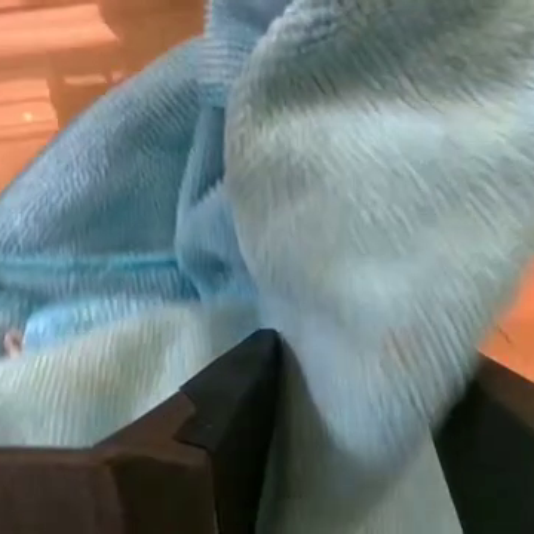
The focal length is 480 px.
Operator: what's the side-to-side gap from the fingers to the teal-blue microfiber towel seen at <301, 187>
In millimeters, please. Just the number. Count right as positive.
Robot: -12
